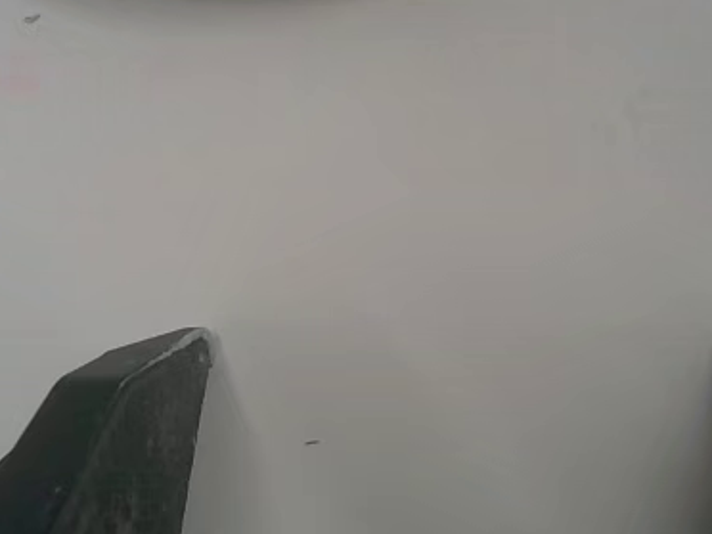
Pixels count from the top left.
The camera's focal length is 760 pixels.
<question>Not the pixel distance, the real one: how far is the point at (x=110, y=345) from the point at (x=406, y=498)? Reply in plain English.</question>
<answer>Best guess: 1.7 inches.</answer>
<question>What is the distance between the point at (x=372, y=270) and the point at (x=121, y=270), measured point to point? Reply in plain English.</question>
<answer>It comes to 1.4 inches.</answer>
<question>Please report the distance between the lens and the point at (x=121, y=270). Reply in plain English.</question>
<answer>4.3 inches.</answer>
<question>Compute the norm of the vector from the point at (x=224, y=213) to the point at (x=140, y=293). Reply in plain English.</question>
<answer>It comes to 0.7 inches.</answer>
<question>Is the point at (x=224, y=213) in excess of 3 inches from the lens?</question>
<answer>yes</answer>
